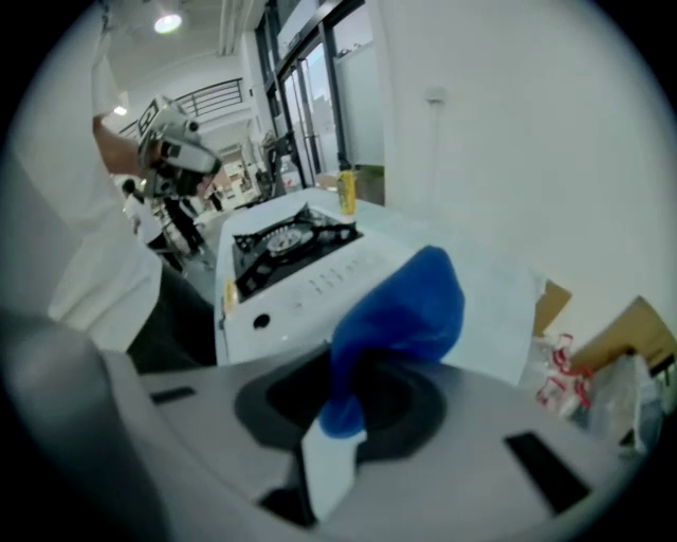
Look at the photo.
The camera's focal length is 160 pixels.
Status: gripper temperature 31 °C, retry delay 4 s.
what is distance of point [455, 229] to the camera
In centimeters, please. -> 84.4 cm or so.
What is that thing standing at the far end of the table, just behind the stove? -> It looks like a yellow can or similar container.
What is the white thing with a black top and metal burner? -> A gas stove
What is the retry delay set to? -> The retry delay is 4 s.
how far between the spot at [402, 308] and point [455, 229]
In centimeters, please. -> My estimate is 102.8 cm.
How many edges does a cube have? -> A cube has 12 edges.
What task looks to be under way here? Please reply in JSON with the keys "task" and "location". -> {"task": "handling a soft blue item beside a stove, possibly to wipe it", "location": "a white table in a bright indoor space"}
